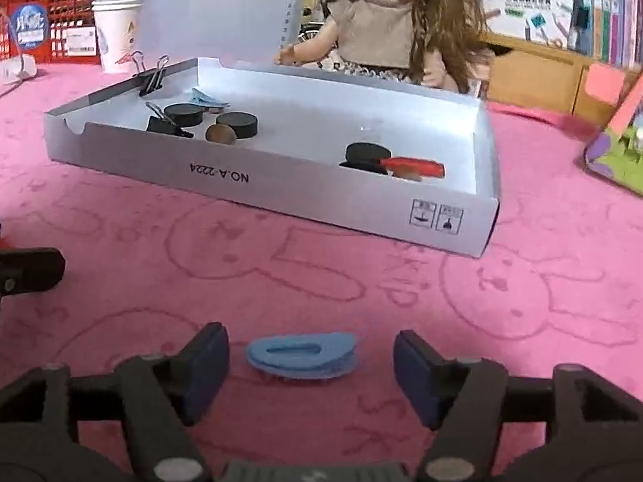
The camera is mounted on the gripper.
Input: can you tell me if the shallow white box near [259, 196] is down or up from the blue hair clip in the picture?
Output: up
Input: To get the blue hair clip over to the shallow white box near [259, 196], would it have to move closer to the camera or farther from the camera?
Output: farther
